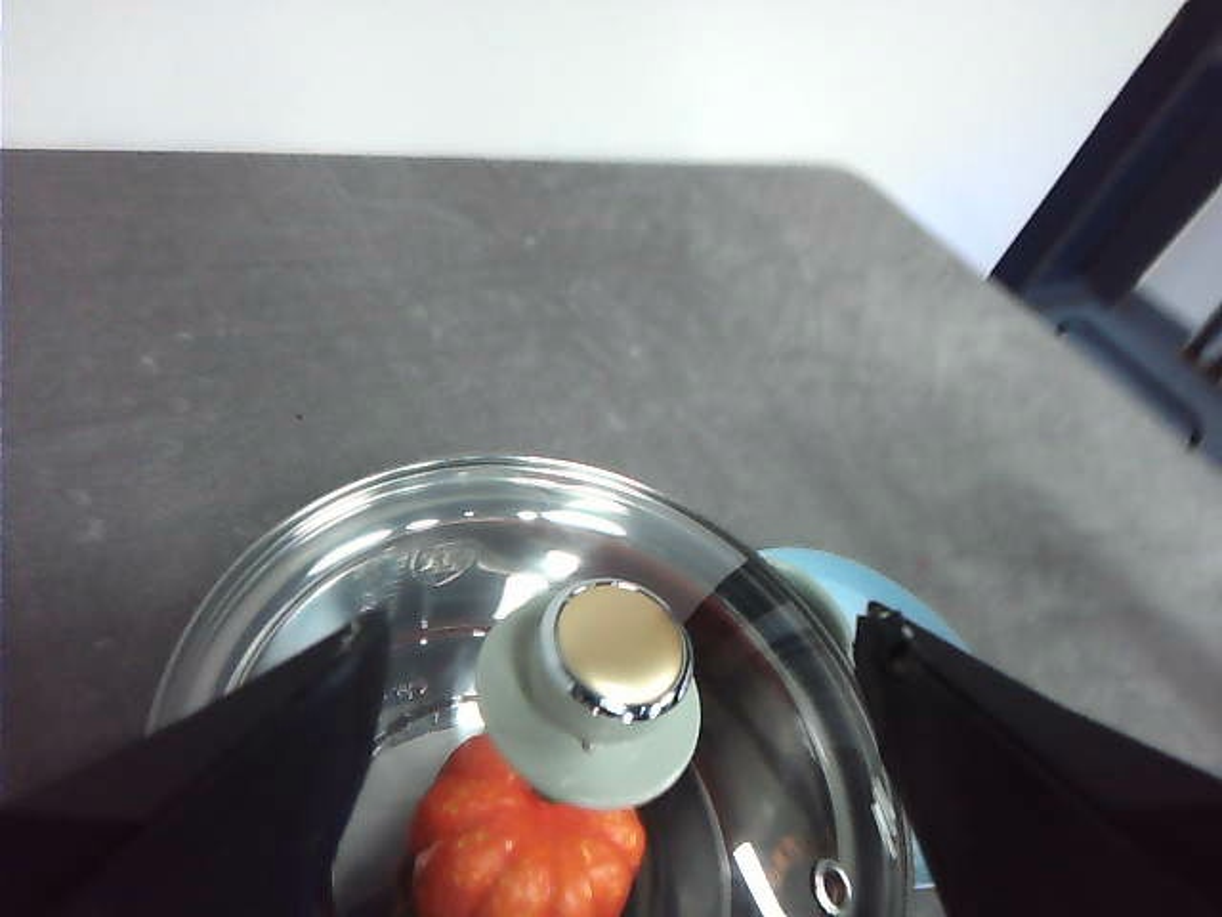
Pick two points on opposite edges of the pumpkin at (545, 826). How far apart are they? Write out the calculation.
True size: about 7.9 cm
Edges: (411, 826), (640, 826)
Apparent size = 640 - 411 = 229 px
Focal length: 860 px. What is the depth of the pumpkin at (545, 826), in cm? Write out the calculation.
Distance = focal length * true size / apparent size = 860 * 7.9 / 229 = 29.7 cm
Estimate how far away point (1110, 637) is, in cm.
62.6
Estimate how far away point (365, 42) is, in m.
0.661
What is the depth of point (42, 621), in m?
0.385
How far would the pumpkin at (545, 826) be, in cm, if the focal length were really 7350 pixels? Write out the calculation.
Distance = focal length * true size / apparent size = 7350 * 7.9 / 229 = 253.6 cm
